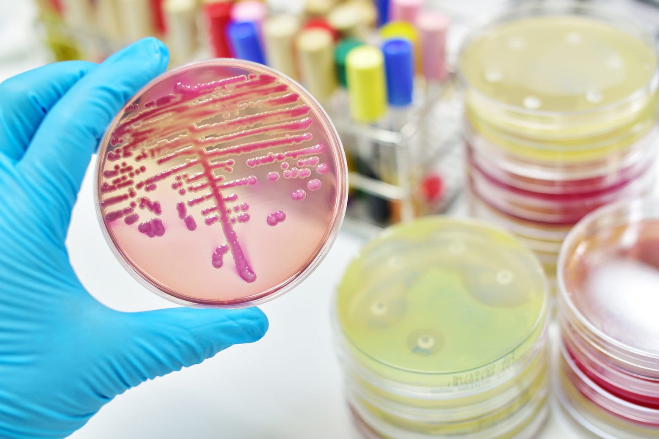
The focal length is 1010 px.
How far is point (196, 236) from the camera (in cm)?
38.7
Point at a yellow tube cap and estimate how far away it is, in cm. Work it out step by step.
Location: (366, 84)
Edge pixels: (363, 45), (368, 123)
Apparent size = √((368 − 363)² + (123 − 45)²) = 78 px
Actual size ≈ 3.6 cm
Distance = focal length × actual size ÷ apparent size = 1010 × 3.6 ÷ 78 = 46.6 cm
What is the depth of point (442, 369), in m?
0.401
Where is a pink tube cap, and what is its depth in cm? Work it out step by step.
Location: (433, 45)
Edge pixels: (431, 12), (435, 80)
Apparent size = √((435 − 431)² + (80 − 12)²) = 68 px
Actual size ≈ 3.4 cm
Distance = focal length × actual size ÷ apparent size = 1010 × 3.4 ÷ 68 = 50.5 cm
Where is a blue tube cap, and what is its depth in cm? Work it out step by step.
Location: (398, 71)
Edge pixels: (396, 38), (401, 106)
Apparent size = √((401 − 396)² + (106 − 38)²) = 68 px
Actual size ≈ 3.2 cm
Distance = focal length × actual size ÷ apparent size = 1010 × 3.2 ÷ 68 = 47.5 cm
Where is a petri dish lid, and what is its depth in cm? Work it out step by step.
Location: (222, 183)
Edge pixels: (102, 227), (339, 140)
Apparent size = √((339 − 102)² + (227 − 140)²) = 252 px
Actual size ≈ 9.6 cm
Distance = focal length × actual size ÷ apparent size = 1010 × 9.6 ÷ 252 = 38.5 cm
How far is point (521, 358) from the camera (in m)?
0.402
